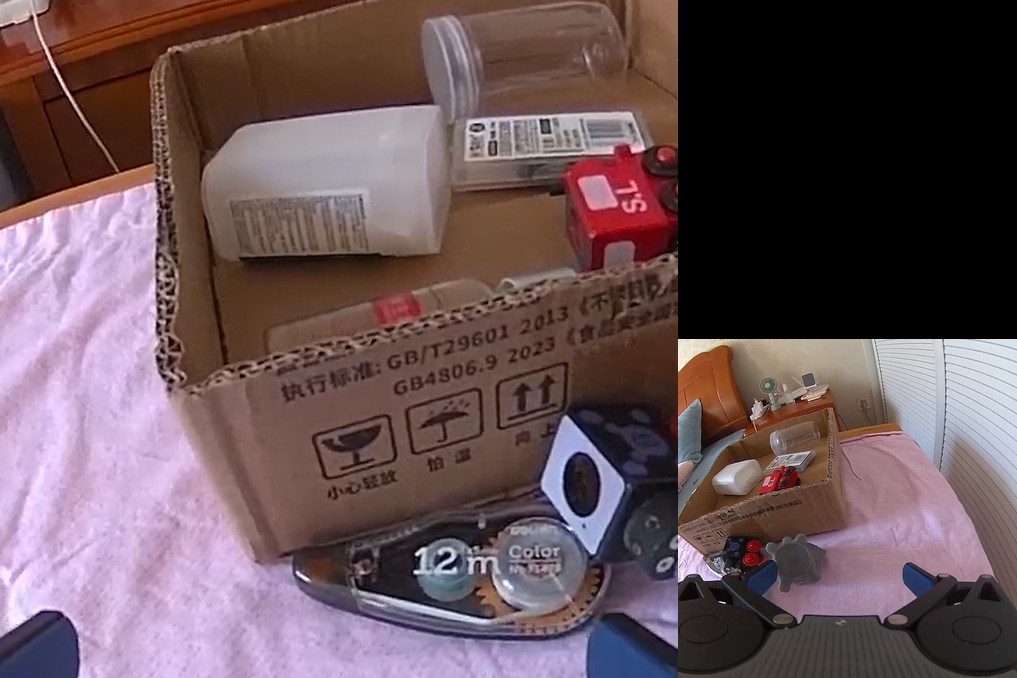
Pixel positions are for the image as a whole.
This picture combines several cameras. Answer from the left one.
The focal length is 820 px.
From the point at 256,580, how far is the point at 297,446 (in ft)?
0.18

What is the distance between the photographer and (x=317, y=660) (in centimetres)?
21.0

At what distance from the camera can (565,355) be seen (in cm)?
20.3

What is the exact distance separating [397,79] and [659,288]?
0.804ft

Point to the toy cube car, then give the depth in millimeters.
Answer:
(655,484), 188 millimeters

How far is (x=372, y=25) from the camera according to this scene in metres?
0.39

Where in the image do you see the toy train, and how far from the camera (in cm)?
(631, 206), 26.7 cm

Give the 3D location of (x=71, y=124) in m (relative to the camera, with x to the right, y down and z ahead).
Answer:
(-0.308, -0.255, 0.896)

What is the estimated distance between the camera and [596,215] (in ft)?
0.88

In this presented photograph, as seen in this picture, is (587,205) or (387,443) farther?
(587,205)

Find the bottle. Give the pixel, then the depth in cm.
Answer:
(330, 200), 28.2 cm

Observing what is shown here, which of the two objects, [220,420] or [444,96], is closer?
[220,420]

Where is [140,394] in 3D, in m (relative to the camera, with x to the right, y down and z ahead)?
(-0.074, 0.020, 0.299)

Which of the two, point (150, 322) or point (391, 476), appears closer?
point (391, 476)

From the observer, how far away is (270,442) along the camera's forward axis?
0.20 meters

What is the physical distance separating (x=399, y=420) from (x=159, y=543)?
92 millimetres

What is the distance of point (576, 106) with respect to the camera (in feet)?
1.27

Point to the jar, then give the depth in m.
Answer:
(524, 47), 0.365 m

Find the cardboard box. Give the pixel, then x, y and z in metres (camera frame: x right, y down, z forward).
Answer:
(616, 392), at (0.076, 0.014, 0.216)

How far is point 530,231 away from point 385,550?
14.3 cm

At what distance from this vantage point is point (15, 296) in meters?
0.36

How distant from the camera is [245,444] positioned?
0.649 feet
